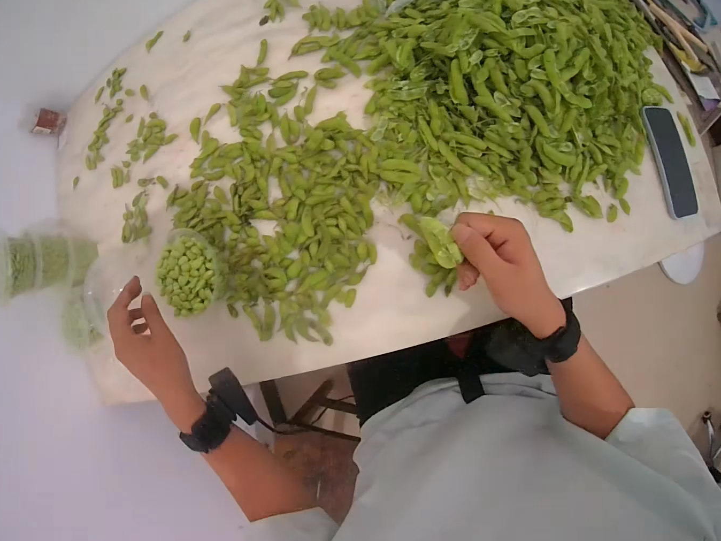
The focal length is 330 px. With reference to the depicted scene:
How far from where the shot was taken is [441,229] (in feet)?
0.851

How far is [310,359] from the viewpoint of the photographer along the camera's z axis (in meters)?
0.380

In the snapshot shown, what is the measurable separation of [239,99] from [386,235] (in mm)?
272

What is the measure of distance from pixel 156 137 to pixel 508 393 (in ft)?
2.123

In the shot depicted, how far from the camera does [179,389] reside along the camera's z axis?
11.23 inches

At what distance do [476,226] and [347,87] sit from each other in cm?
24.9

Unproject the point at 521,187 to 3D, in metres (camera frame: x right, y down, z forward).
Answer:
(0.179, -0.093, 0.325)

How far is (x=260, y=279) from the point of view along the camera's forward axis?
0.381 metres

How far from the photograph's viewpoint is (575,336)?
0.820 ft

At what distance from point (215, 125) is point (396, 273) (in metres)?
0.319

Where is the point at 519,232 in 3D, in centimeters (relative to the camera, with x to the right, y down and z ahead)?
(12.9, -3.2, 24.3)

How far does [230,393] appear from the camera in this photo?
327mm

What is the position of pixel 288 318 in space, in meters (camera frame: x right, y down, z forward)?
(-0.085, 0.057, 0.381)

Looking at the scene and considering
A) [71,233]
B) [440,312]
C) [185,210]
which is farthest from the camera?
[71,233]

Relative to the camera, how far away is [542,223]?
1.104ft

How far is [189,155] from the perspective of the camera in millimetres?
408

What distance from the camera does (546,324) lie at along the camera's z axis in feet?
0.826

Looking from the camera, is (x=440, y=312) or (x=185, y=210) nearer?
(x=440, y=312)

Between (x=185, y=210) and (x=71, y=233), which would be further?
(x=71, y=233)

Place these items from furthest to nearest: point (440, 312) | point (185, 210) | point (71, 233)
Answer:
point (71, 233)
point (185, 210)
point (440, 312)

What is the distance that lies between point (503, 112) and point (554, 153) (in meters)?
0.071

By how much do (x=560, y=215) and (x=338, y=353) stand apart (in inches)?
12.21

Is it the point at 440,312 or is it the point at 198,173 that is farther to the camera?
the point at 198,173
